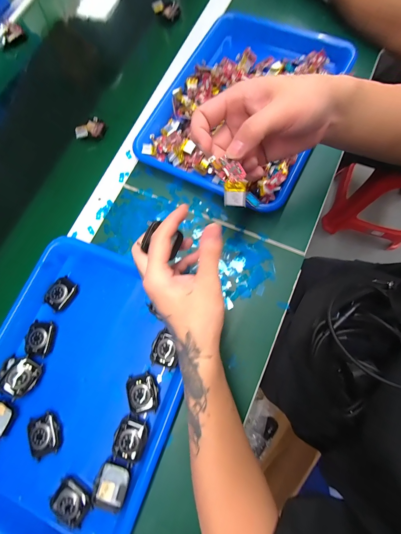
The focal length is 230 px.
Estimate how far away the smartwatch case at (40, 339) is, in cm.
31.3
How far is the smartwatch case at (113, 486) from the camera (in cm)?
26.6
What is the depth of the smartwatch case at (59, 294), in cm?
32.7
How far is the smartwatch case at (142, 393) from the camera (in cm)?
28.6
